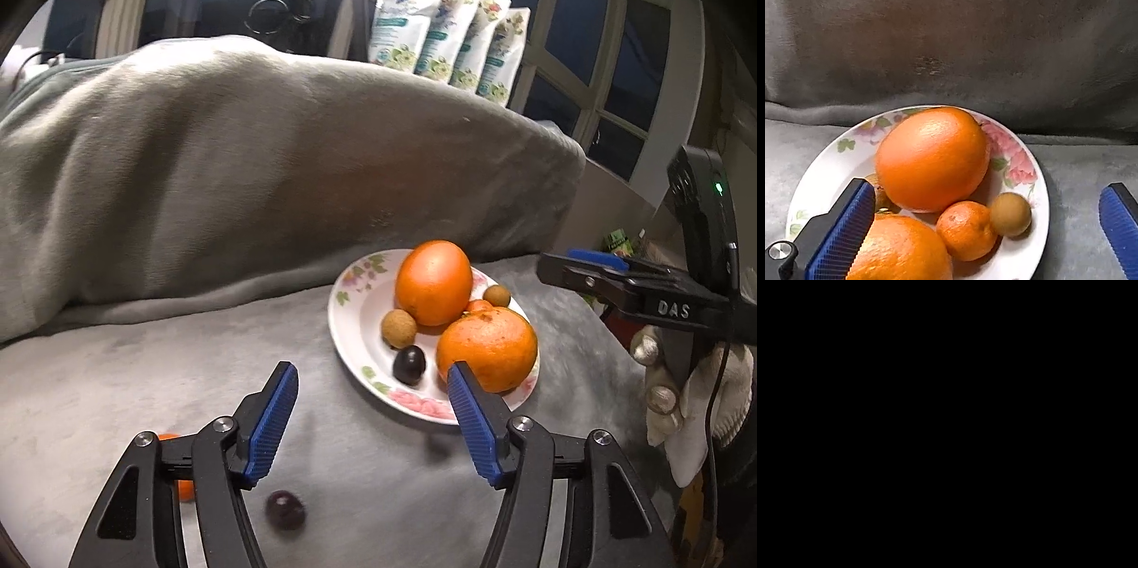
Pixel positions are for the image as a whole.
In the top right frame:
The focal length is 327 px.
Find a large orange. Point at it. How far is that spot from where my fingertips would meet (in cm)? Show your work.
Where the fingertips would meet: pixel (987, 187), depth ≈ 12.9 cm
Large orange: pixel (932, 158), depth ≈ 18.1 cm
Forward = object depth − fingertip depth = 18.1 − 12.9 = 5.2 cm
Right of the fingertips ≈ -3.1 cm
Down from the fingertips ≈ -0.2 cm
Distance = √(forward² + right² + down²) = √(5.2² + (-3.1)² + (-0.2)²) = 6.1 cm
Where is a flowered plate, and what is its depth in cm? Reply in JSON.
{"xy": [1019, 271], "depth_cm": 15.8}
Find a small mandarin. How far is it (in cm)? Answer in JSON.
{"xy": [966, 230], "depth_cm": 17.1}
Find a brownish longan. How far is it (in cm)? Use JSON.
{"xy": [1011, 214], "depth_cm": 17.0}
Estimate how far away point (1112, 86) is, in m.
0.21
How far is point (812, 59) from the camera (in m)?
0.25
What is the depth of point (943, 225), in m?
0.17
